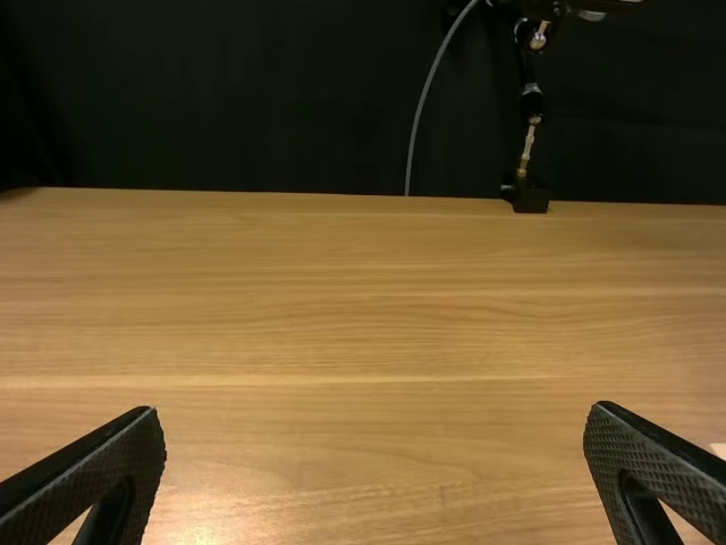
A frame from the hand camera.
[request] Range to the spot at [108, 447]?
[reply] Roughly 68mm.
[request] Which is more close to camera, the spot at [387, 382] or the spot at [317, 472]?
[reply] The spot at [317, 472].
[request] What's the camera's distance to the spot at [511, 288]?
[reply] Roughly 424mm.
[request] From this vantage point, how far off is the spot at [458, 216]?
[reply] Roughly 569mm.
[request] The spot at [689, 252] — depth?
[reply] Roughly 517mm.
[request] What is the distance between the camera and the spot at [685, 139]?
[reply] Roughly 692mm.
[request] Determine the distance from the spot at [511, 288] to the spot at [317, 472].
[reply] Roughly 261mm.
